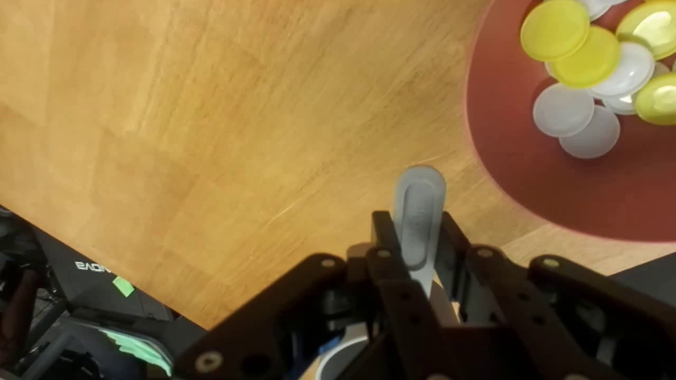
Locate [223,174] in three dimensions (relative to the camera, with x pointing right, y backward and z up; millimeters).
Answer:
(-107, -356, 16)

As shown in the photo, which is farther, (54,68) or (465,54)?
(54,68)

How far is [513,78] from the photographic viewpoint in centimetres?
20.4

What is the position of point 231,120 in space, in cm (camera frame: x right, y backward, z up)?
(-8.7, -31.2, 5.8)

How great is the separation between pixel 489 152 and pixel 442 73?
0.226 feet

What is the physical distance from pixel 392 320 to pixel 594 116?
202 mm

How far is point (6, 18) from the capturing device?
31.2 cm

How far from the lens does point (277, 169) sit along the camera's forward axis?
0.33 metres

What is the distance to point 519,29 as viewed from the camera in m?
0.20

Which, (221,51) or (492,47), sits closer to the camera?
(492,47)

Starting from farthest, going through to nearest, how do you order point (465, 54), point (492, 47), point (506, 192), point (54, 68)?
point (54, 68) > point (465, 54) > point (506, 192) > point (492, 47)

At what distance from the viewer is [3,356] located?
1831 millimetres

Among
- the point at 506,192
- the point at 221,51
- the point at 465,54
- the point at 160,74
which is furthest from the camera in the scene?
the point at 160,74

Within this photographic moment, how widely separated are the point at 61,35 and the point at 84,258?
1.44 meters

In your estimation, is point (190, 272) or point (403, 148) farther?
point (190, 272)

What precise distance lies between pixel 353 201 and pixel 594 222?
176 millimetres

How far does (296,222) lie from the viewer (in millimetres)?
370

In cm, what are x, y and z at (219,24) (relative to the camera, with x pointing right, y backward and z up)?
(-8.1, -26.1, 11.4)

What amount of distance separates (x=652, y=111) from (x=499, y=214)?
116 mm

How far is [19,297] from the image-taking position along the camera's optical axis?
1984mm

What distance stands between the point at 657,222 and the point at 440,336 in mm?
186

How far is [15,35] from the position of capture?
32.1 cm

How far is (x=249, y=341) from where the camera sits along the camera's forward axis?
88mm
